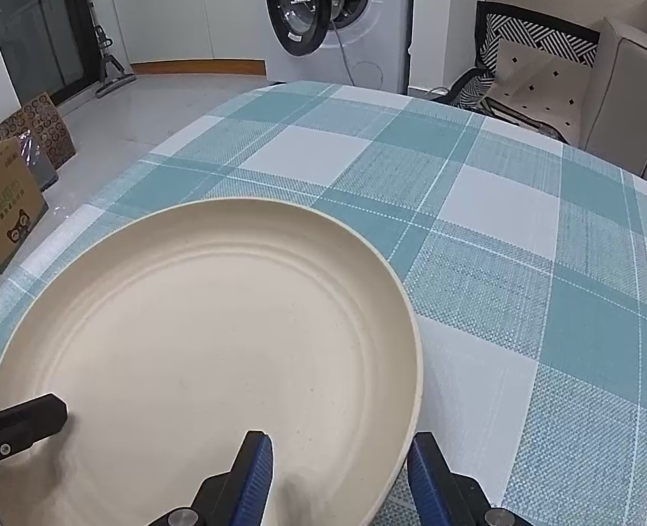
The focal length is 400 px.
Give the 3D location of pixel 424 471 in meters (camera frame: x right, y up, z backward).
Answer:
(0.027, -0.054, -0.094)

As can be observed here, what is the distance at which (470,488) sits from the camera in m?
0.08

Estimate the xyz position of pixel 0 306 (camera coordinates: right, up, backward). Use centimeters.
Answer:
(-22.6, -1.6, -21.3)

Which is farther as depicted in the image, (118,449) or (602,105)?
(602,105)

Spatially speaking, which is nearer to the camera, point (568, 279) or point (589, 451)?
point (589, 451)

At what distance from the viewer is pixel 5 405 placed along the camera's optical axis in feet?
0.46

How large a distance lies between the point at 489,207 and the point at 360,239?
109 mm

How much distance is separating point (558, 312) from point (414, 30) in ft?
4.49

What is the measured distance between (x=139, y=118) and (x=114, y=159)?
15.50 inches

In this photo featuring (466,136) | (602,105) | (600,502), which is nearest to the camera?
(600,502)

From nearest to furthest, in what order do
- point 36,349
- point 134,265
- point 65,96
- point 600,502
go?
point 600,502 < point 36,349 < point 134,265 < point 65,96

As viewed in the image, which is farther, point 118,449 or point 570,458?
point 118,449

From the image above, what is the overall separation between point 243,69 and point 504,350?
201.2 centimetres

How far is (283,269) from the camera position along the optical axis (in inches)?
8.40

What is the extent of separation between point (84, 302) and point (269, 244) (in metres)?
0.12

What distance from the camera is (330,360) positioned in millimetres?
174

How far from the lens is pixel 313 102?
37.5 cm

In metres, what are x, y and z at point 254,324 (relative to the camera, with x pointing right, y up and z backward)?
(-0.034, -0.030, -0.193)

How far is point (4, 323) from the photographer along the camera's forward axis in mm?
201

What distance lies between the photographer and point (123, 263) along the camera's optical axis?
22.1 centimetres

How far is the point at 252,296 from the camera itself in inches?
8.09

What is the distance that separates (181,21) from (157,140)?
0.91 meters

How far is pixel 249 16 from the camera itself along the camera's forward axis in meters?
1.57
